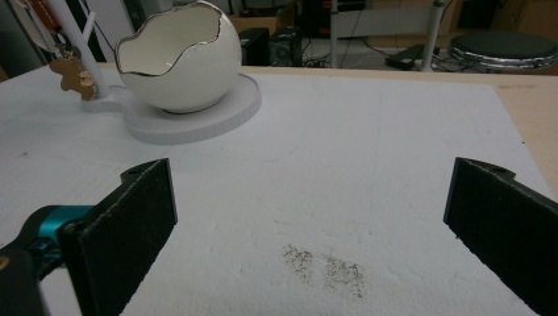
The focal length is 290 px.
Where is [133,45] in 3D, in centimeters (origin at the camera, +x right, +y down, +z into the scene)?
(-16.9, -13.0, 33.0)

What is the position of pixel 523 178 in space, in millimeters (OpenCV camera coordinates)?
(186, 16, 216)

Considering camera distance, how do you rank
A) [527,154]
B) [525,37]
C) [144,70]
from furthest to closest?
[525,37] → [144,70] → [527,154]

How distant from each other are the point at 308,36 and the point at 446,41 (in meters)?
1.156

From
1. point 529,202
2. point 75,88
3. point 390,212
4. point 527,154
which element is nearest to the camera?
point 529,202

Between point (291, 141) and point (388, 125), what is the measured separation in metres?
0.101

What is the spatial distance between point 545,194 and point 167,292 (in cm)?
26.5

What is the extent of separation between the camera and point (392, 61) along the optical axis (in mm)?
2042

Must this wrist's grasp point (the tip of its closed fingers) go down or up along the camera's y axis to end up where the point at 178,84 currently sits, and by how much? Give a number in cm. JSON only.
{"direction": "up", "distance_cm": 7.7}

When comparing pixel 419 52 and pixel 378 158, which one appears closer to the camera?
pixel 378 158

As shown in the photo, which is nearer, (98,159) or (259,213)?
(259,213)

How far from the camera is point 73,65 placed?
0.354 metres

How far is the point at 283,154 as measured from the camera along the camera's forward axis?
26.9 cm

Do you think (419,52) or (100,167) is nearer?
(100,167)

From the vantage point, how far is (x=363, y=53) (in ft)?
7.644

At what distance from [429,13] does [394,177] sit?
79.89 inches

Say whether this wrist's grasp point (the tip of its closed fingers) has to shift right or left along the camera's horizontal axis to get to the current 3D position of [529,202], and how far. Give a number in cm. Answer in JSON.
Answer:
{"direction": "right", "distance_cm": 4.6}

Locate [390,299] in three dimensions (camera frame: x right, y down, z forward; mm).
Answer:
(61, 78, 156)

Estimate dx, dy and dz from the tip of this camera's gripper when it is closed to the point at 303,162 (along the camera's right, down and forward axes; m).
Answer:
(0.013, -0.002, 0.144)

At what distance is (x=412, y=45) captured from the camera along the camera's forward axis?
225.0 cm

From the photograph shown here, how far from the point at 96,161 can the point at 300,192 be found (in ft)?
0.703

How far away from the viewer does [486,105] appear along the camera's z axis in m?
0.302

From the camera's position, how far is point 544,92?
0.350 metres

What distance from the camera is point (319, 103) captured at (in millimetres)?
342

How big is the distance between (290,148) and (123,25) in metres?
2.119

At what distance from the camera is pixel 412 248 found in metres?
0.179

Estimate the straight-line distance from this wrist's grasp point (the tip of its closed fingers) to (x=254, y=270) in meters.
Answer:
0.094
